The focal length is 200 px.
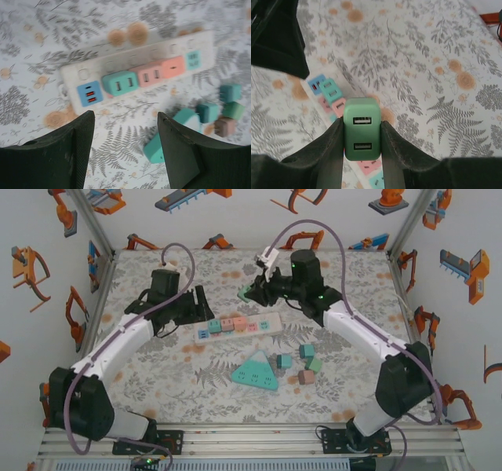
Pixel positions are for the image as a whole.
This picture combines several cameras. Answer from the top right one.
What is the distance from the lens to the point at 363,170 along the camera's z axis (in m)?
0.32

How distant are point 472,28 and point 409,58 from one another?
181 mm

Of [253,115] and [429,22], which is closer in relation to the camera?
[253,115]

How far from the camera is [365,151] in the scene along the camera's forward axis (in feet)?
0.46

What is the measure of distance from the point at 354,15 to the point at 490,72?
0.34 m

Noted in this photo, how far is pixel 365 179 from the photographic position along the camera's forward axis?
0.32 m

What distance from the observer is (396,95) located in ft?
1.35

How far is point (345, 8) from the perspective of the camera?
19.42 inches

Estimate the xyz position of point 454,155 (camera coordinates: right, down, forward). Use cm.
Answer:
(14.3, 11.3, 37.2)

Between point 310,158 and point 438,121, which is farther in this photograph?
point 438,121

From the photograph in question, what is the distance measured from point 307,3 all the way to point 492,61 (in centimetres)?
45.9

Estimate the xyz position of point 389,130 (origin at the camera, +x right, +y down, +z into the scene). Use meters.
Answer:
(0.007, 0.021, 0.117)

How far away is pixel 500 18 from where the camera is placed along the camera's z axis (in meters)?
0.49

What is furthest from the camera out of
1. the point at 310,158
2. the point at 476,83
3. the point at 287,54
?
the point at 476,83

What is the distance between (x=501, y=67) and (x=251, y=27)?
47.8 centimetres

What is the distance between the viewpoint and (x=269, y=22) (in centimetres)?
18.3

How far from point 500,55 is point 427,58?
168 mm

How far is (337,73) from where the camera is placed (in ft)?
1.27

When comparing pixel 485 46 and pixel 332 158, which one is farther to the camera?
pixel 485 46

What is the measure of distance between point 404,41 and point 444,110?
0.18m

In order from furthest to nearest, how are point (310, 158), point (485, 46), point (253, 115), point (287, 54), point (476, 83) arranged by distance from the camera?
point (485, 46) > point (476, 83) > point (253, 115) > point (287, 54) > point (310, 158)

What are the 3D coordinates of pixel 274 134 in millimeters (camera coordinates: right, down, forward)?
(-193, 75, 364)

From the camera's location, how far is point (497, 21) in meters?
0.50
